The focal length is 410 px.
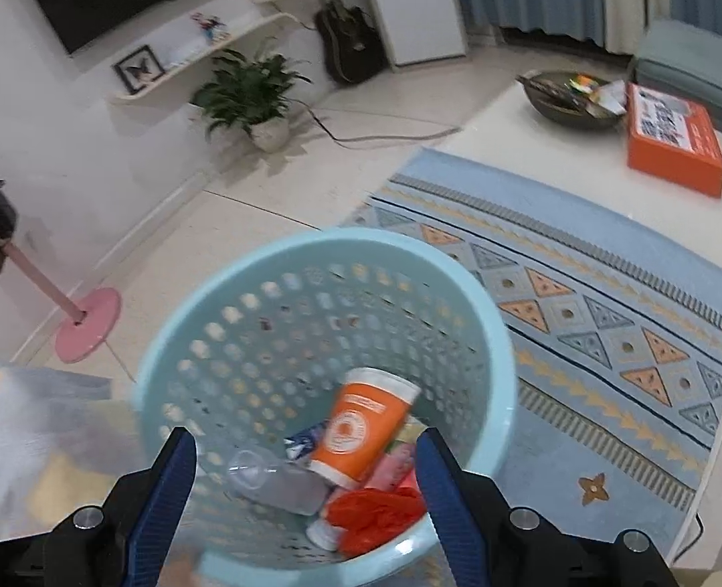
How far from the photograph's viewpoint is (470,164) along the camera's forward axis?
774mm

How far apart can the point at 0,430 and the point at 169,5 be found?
1899mm

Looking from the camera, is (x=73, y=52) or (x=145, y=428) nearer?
(x=145, y=428)

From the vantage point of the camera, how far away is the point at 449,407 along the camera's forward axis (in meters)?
0.368

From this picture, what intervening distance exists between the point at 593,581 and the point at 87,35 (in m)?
1.849

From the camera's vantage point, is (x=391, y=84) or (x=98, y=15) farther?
(x=391, y=84)

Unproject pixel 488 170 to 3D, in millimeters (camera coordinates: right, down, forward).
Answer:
(249, -241, 753)

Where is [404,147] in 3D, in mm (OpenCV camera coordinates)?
(189, -602, 1628)

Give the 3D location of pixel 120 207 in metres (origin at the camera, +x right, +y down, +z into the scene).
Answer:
(-1.035, -0.403, 1.566)

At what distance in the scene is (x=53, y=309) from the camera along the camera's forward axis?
144.9cm

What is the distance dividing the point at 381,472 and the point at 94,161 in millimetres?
1688

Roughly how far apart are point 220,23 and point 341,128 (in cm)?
79.6

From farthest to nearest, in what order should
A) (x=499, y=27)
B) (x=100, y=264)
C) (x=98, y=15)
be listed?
(x=499, y=27)
(x=100, y=264)
(x=98, y=15)

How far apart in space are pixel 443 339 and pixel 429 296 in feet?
0.129

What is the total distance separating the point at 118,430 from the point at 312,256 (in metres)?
0.203

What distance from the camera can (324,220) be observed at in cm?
143.1

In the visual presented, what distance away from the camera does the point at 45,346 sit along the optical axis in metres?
1.417

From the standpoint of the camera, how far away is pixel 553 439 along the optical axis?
418 mm

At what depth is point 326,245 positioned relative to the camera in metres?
0.333

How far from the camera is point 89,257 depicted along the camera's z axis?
153.0 cm

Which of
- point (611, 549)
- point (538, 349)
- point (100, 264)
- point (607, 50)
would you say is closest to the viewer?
point (611, 549)

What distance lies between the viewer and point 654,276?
51.7 cm
